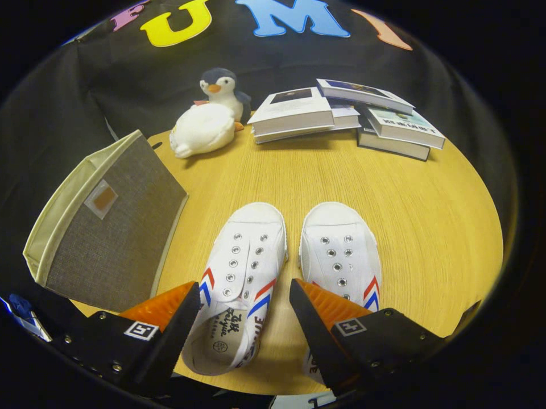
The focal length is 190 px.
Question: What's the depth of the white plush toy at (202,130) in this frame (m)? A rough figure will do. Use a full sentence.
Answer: The estimated depth of the white plush toy at (202,130) from the camera is 0.36 meters.

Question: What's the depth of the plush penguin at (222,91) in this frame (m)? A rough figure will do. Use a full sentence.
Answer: The estimated depth of the plush penguin at (222,91) from the camera is 0.40 meters.

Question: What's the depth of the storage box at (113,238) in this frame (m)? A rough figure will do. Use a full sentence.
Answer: The estimated depth of the storage box at (113,238) from the camera is 0.16 meters.

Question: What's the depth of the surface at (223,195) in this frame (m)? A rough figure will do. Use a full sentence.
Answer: The estimated depth of the surface at (223,195) from the camera is 0.32 meters.

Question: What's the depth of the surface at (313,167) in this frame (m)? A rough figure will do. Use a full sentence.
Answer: The estimated depth of the surface at (313,167) from the camera is 0.32 meters.

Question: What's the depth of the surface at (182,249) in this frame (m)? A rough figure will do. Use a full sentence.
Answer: The estimated depth of the surface at (182,249) from the camera is 0.26 meters.

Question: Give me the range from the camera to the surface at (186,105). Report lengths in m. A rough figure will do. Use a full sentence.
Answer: In this image, the depth of the surface at (186,105) is roughly 0.63 meters.

